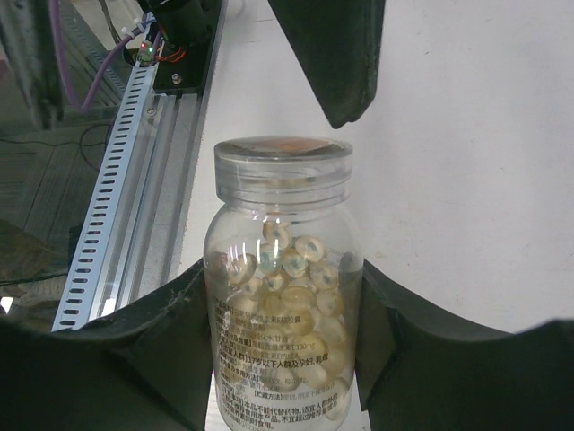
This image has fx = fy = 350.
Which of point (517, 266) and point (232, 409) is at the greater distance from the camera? That's point (517, 266).
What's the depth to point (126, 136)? Its depth is about 44.5 centimeters.
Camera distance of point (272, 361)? About 9.9 centimeters from the camera.
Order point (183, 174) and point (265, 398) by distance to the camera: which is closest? It looks like point (265, 398) is nearer.
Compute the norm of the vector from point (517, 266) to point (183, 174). Roughly 35.7 centimeters.
